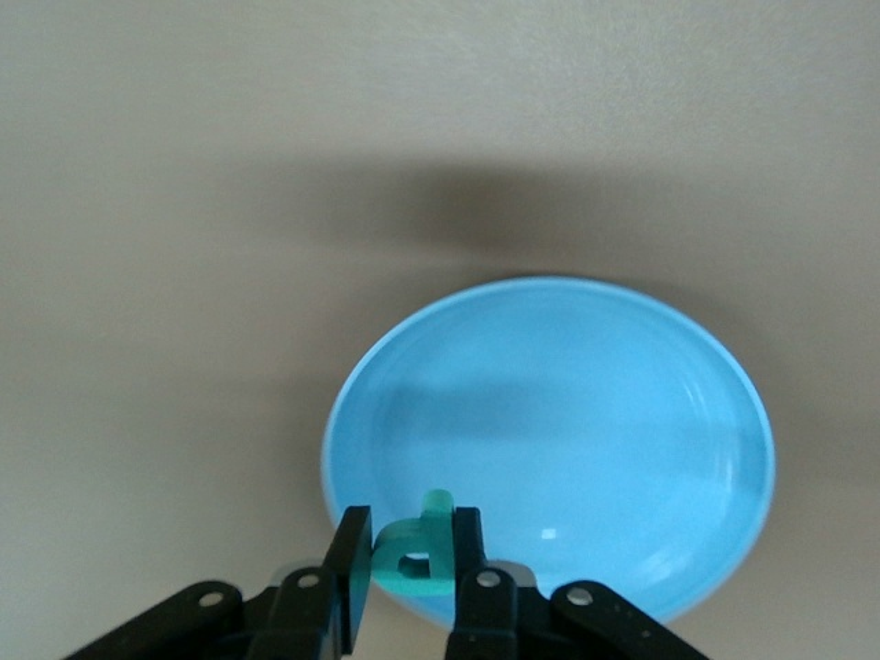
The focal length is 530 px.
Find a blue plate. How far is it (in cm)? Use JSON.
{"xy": [575, 411], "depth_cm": 24.3}
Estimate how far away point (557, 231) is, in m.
0.22
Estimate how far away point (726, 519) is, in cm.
24.3
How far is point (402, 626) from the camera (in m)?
0.32
